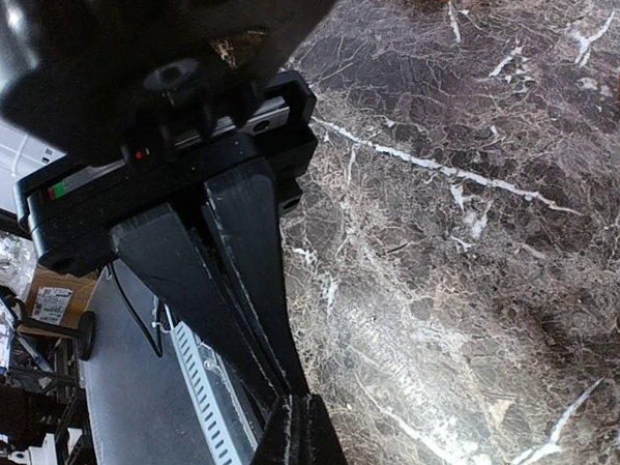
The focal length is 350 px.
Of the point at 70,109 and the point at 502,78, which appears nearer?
the point at 70,109

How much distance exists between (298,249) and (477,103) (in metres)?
0.20

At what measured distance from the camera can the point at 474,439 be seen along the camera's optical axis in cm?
17.2

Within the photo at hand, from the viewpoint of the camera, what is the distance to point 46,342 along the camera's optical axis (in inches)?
112.43

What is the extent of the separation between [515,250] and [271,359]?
0.17m

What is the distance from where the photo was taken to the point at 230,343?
0.09 m

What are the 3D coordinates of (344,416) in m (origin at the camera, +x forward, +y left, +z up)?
(0.234, -0.026, -0.134)

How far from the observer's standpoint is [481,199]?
0.22 m

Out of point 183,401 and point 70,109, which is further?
point 183,401

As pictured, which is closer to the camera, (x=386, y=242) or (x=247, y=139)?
(x=247, y=139)

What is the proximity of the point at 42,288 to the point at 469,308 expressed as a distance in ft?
2.56

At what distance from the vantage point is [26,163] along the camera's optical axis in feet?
1.00

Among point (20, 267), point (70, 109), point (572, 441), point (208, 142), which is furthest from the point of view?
point (20, 267)

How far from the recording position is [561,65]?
0.20m

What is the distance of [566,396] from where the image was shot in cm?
14.7

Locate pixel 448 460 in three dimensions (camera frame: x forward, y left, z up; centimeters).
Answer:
(17.7, -8.7, -14.0)

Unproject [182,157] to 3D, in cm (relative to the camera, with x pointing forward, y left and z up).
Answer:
(9.0, 3.4, 2.0)

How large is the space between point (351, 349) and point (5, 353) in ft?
12.12

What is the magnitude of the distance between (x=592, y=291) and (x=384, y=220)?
0.521 ft

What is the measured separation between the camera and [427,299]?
0.23 metres

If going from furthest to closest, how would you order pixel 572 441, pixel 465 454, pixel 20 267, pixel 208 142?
pixel 20 267 → pixel 465 454 → pixel 572 441 → pixel 208 142

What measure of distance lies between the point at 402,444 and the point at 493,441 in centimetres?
6.1

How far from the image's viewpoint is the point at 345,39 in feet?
1.22
